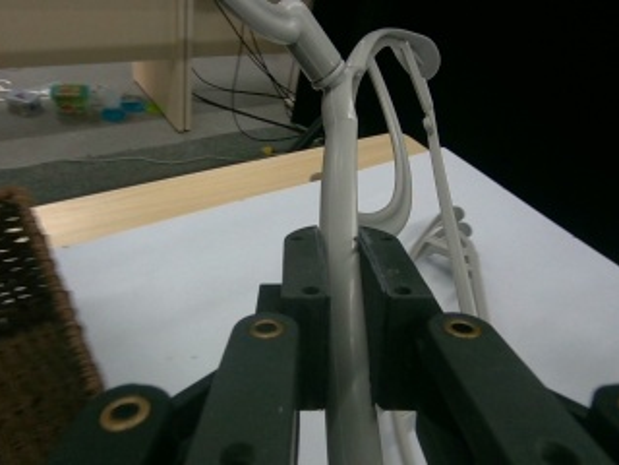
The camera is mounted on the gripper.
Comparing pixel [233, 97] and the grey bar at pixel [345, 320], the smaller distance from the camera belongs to the grey bar at pixel [345, 320].
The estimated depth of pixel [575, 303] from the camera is 497 millimetres.
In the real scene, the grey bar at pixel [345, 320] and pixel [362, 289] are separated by 8 millimetres, point to point.
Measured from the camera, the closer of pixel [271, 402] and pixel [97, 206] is pixel [271, 402].
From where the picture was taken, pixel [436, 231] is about 492 millimetres away.
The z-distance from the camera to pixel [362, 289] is 94 millimetres.
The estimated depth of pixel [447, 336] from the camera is 69 millimetres.
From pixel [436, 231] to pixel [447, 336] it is 441 millimetres.
